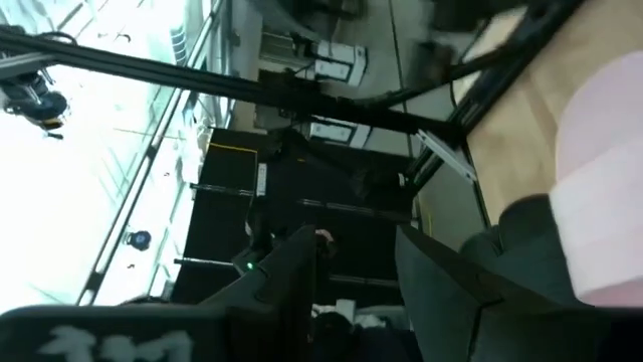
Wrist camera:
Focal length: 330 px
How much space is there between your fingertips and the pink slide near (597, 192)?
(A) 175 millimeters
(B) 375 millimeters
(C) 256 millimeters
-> A
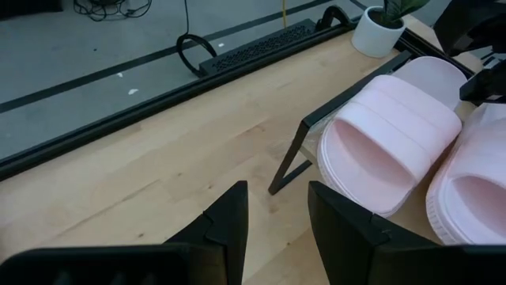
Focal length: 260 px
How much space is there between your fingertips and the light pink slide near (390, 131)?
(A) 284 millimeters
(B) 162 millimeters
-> B
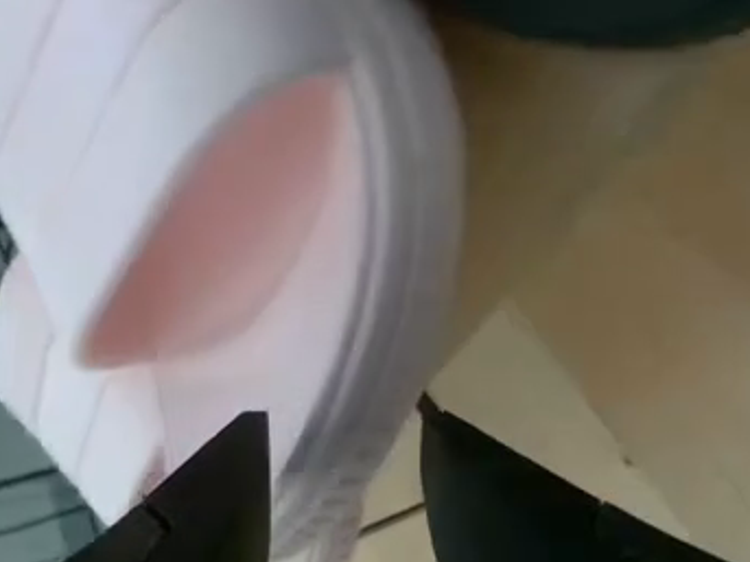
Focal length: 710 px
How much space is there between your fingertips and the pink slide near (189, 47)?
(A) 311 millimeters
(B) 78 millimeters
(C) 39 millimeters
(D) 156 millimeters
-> B
